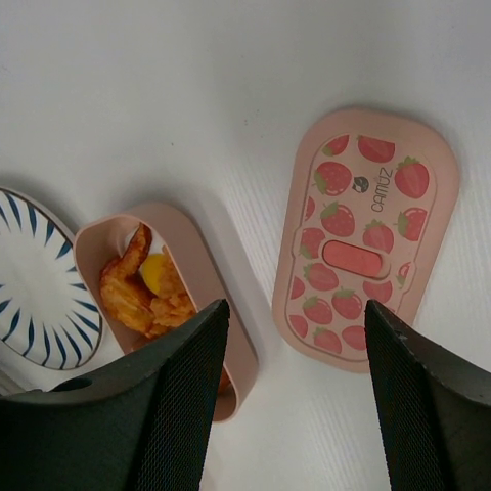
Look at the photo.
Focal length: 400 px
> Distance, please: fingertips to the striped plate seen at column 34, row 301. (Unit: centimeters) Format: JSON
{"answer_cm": 39.1}
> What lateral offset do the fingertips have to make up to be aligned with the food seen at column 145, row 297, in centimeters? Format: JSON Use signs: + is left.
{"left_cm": 12.8}
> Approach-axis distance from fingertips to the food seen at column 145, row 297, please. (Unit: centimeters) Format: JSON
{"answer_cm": 10.3}
